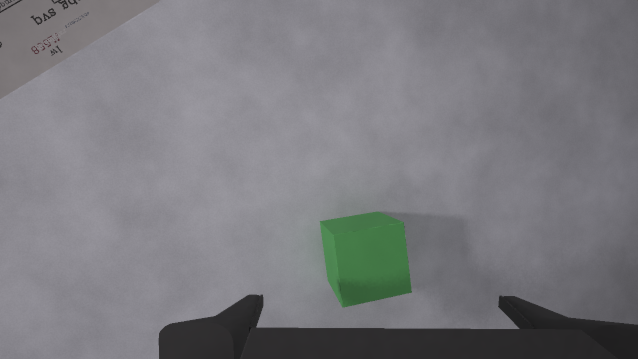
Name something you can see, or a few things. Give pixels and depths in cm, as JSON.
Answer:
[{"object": "block", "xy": [366, 257], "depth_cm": 18.3}]

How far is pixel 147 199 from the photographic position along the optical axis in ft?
0.66

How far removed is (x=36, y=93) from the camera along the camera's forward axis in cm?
18.8

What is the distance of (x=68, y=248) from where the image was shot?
0.20m

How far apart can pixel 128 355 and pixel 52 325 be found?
0.05m

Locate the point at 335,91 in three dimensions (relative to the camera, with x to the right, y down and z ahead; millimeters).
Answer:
(12, -62, 219)

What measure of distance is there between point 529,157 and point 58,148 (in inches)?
13.13

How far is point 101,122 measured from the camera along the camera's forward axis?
19.5 centimetres

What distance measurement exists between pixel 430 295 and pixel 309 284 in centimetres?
9.5

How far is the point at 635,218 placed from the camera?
0.27 metres

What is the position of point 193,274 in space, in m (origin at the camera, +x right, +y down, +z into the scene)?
(-0.084, 0.064, 0.209)

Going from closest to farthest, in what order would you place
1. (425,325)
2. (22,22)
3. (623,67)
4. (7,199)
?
(7,199), (425,325), (623,67), (22,22)

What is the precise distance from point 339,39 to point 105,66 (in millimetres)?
152

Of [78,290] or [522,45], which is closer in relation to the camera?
[78,290]

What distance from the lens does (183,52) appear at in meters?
0.20

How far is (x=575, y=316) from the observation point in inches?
10.41

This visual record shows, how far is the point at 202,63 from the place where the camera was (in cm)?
20.3

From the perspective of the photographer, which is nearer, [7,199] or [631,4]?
[7,199]
